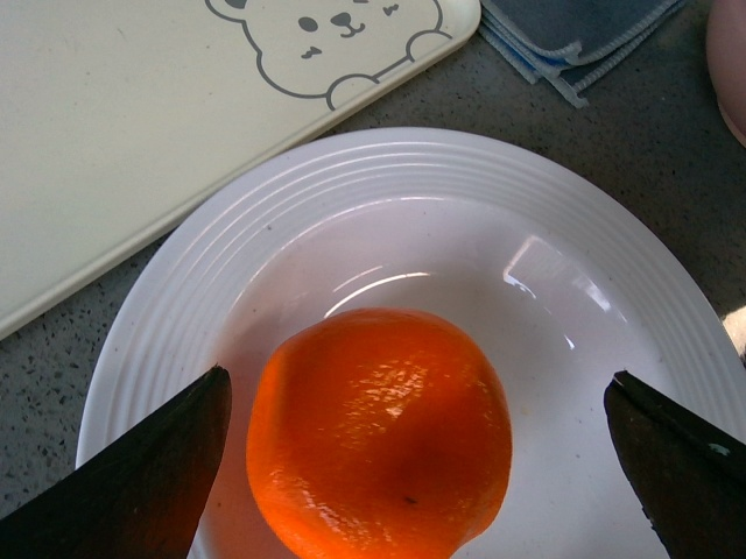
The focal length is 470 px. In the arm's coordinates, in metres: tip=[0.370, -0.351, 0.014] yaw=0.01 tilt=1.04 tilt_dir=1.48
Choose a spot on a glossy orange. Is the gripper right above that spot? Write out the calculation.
Glossy orange: at (379, 437)
Going straight down, the gripper lands at: (405, 392)
Gap right in the picture ≈ -0.006 m
Gap up in the picture ≈ -0.010 m
Picture right, in the arm's axes = (cos(yaw), sin(yaw)) = (cos(0.01), sin(0.01)) = (1.000, 0.010)
Picture up, in the arm's axes = (-sin(yaw), cos(yaw)) = (-0.010, 1.000)
Move = gap right * picture right + gap up * picture up = -0.006 * (1.000, 0.010) + (-0.010) * (-0.010, 1.000) = (-0.006, -0.010) m
Target = tip + move = (0.370, -0.351) + (-0.006, -0.010) = (0.364, -0.361) m
Length of the move = sqrt((-0.006)^2 + (-0.010)^2) = 0.012 m
Lined up (within 0.02 m)? 0.012 < 0.02, so yes
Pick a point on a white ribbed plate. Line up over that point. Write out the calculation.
White ribbed plate: at (385, 175)
Going straight down, the gripper lands at: (405, 392)
Gap right in the picture ≈ 0.001 m
Gap up in the picture ≈ 0.088 m
Picture right, in the arm's axes = (cos(yaw), sin(yaw)) = (cos(0.01), sin(0.01)) = (1.000, 0.010)
Picture up, in the arm's axes = (-sin(yaw), cos(yaw)) = (-0.010, 1.000)
Move = gap right * picture right + gap up * picture up = 0.001 * (1.000, 0.010) + 0.088 * (-0.010, 1.000) = (0.000, 0.088) m
Target = tip + move = (0.370, -0.351) + (0.000, 0.088) = (0.370, -0.263) m
Length of the move = sqrt(0.000^2 + 0.088^2) = 0.088 m
Lined up before moving (within 0.02 m)? 0.088 >= 0.02, so no
